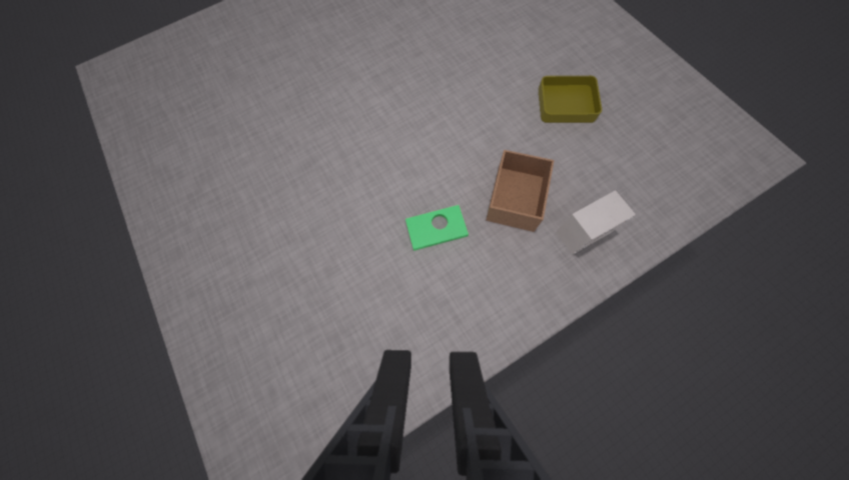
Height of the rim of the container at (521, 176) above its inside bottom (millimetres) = 42
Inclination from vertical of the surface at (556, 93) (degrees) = 90
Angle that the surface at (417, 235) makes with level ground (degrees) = 0
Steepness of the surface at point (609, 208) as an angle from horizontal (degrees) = 0
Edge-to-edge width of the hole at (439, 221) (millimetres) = 23
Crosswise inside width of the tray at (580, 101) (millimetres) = 68
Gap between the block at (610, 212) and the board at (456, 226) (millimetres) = 118
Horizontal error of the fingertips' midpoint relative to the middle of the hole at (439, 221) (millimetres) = 174
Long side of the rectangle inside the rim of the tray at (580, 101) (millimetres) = 79
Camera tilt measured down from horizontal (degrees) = 71
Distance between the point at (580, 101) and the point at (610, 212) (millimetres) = 221
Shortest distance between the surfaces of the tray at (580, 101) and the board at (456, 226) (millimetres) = 193
